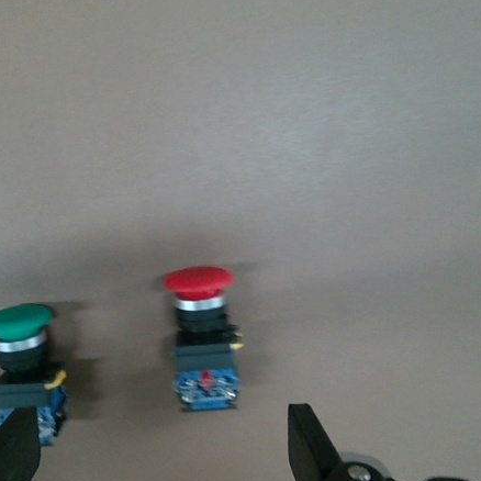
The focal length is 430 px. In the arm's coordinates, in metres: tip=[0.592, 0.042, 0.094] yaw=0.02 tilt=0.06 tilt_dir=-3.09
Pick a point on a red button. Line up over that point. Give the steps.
Red button: pixel (202, 343)
Going straight down, the gripper lands at: (178, 350)
Error right in the picture ≈ 0.013 m
Error up in the picture ≈ 0.004 m
Picture right, in the arm's axes = (cos(yaw), sin(yaw)) = (cos(0.02), sin(0.02)) = (1.000, 0.020)
Picture up, in the arm's axes = (-sin(yaw), cos(yaw)) = (-0.020, 1.000)
Move = error right × picture right + error up × picture up = 0.013 × (1.000, 0.020) + 0.004 × (-0.020, 1.000) = (0.013, 0.004) m
Goal = tip + move = (0.592, 0.042) + (0.013, 0.004) = (0.605, 0.046) m
Length of the move = √(0.013² + 0.004²) = 0.014 m
Lined up to begin with (within 0.02 m)? 0.014 < 0.02, so yes
